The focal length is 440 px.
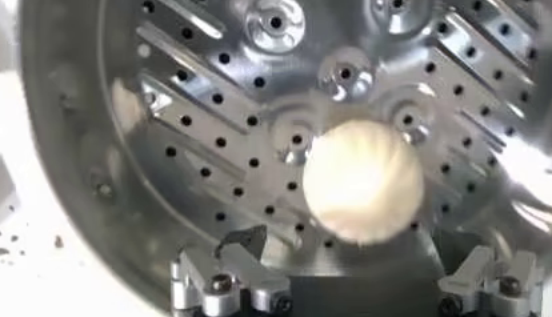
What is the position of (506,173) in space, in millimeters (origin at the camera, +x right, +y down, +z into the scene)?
(155, 11, 282)

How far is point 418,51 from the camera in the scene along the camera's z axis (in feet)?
0.845

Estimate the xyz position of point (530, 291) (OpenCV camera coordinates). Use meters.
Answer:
(0.087, 0.046, 0.144)

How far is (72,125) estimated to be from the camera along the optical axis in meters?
0.229

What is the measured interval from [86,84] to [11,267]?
33.8 cm

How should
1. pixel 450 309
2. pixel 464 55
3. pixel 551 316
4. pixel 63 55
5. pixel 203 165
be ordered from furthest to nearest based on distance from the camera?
1. pixel 551 316
2. pixel 203 165
3. pixel 464 55
4. pixel 63 55
5. pixel 450 309

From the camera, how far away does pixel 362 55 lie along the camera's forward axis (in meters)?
0.260

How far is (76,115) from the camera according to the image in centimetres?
23.5

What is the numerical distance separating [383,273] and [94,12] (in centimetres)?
24.6

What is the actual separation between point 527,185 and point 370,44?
13.7 cm

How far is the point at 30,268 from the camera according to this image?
496 mm

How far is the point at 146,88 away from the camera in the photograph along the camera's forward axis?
10.65 inches

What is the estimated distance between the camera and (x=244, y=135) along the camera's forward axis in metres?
0.281

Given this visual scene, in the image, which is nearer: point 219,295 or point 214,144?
point 219,295

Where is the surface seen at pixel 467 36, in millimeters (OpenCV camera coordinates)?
(116, -74, 252)

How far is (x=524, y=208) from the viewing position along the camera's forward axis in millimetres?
262

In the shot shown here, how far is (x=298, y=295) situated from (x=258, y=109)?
0.458 feet

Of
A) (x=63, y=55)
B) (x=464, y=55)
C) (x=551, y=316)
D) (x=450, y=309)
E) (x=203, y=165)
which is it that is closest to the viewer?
(x=450, y=309)

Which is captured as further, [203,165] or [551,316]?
[551,316]

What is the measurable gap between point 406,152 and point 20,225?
1.324 feet

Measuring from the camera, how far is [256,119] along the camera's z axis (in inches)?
10.90

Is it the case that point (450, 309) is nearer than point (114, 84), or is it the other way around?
point (450, 309)

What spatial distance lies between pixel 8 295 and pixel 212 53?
40.1cm
